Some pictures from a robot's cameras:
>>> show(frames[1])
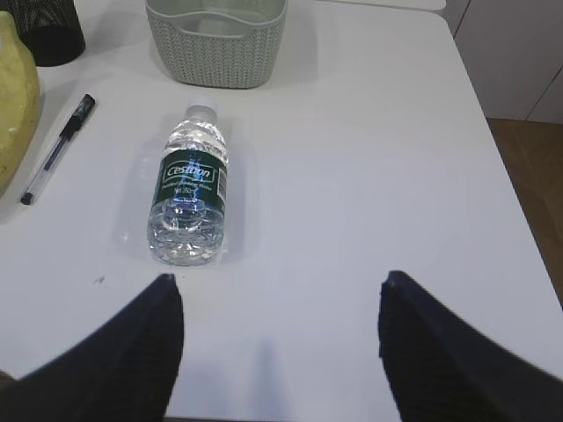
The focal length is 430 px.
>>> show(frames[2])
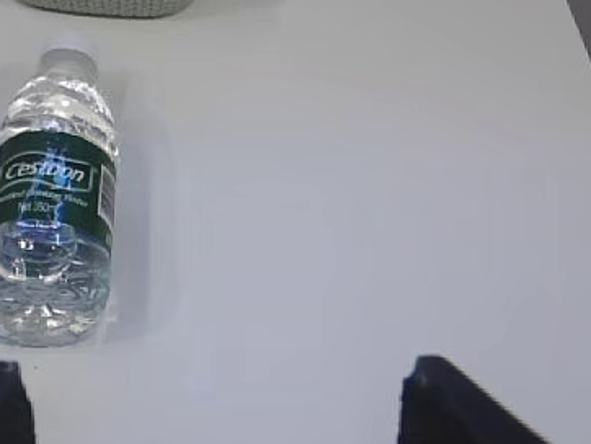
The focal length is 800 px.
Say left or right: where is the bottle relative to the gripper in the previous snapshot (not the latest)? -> left
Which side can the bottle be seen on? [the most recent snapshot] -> left
